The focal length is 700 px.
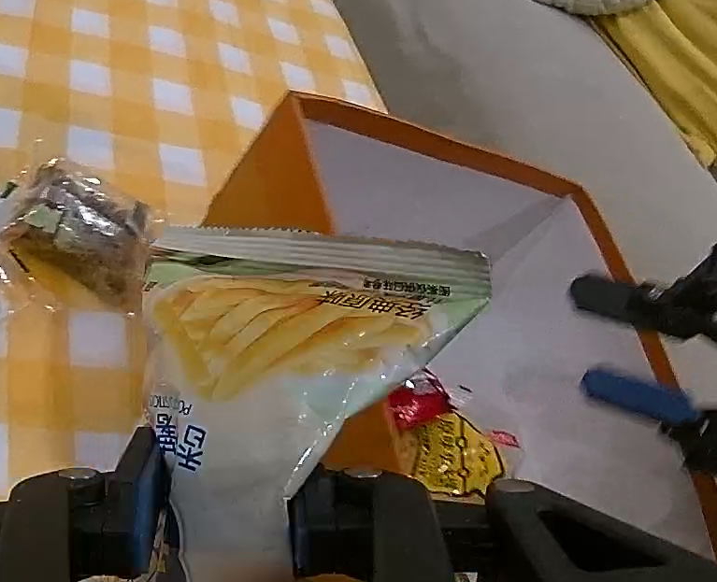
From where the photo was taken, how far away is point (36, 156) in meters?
0.332

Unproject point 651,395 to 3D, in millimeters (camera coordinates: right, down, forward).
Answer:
(131, 45, 286)

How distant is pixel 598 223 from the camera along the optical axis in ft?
1.300

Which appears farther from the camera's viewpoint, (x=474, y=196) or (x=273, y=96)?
(x=273, y=96)

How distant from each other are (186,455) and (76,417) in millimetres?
181

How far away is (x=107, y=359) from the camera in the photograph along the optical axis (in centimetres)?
29.4

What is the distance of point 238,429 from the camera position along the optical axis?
112 mm

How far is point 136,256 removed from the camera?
0.316 meters

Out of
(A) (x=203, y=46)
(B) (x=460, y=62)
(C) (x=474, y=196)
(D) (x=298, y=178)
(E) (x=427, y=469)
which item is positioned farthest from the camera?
(B) (x=460, y=62)

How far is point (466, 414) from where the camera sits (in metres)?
0.408

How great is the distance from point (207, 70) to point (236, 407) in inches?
15.44

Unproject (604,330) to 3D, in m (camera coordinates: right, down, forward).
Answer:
(0.142, 0.022, 0.382)

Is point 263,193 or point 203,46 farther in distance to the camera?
point 203,46

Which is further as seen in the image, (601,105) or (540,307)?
(601,105)

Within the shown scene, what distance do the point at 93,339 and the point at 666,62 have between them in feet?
3.596

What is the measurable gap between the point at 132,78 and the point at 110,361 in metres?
0.206

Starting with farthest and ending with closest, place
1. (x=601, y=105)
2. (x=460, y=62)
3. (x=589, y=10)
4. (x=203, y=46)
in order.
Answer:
(x=589, y=10)
(x=601, y=105)
(x=460, y=62)
(x=203, y=46)

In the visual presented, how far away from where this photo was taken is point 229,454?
11.2 cm

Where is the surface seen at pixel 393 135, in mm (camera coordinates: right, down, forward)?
(18, -74, 327)

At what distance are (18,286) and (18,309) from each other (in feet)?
0.039

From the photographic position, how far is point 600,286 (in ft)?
0.818

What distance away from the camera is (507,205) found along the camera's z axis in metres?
0.401

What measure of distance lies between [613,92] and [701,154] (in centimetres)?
21.7
